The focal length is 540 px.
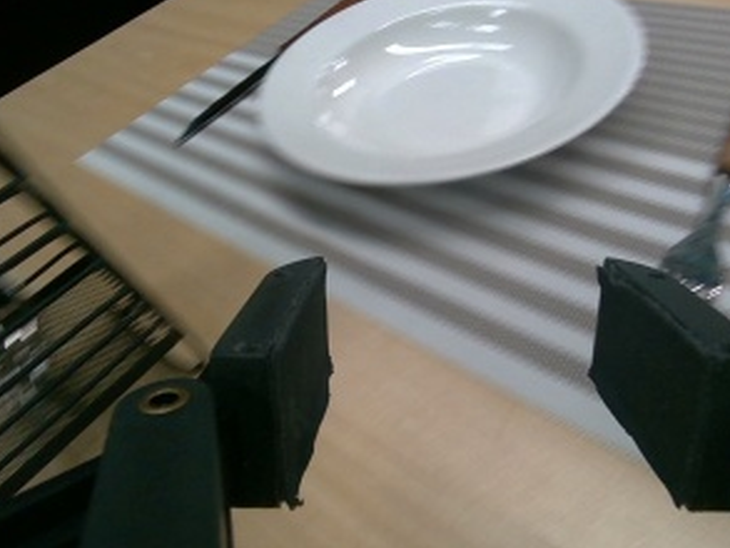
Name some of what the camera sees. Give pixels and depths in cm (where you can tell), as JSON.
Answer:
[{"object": "knife", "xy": [262, 75]}, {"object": "plate", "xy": [454, 70], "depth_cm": 33.7}]

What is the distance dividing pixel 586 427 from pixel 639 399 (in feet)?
0.357

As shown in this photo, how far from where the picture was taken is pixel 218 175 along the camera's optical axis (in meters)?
0.342

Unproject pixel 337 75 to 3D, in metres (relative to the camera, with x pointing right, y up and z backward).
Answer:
(-0.016, 0.124, -0.340)

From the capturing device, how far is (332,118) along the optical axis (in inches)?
12.54

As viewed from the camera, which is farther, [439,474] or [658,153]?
[658,153]

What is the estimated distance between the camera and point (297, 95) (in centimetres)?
32.0

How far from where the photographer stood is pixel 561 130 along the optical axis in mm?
236

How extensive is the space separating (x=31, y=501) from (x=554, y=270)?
0.665ft

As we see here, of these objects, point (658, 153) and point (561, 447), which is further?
point (658, 153)

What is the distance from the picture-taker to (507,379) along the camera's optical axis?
0.661ft

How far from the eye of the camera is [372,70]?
1.146 feet

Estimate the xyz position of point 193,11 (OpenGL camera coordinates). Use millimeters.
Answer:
(-167, 258, -543)

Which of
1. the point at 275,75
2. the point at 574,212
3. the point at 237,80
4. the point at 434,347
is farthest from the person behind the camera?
the point at 237,80

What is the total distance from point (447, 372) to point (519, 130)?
0.469 ft

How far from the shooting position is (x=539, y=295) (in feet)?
0.725

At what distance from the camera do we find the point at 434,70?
13.49 inches

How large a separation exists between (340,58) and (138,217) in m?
0.157
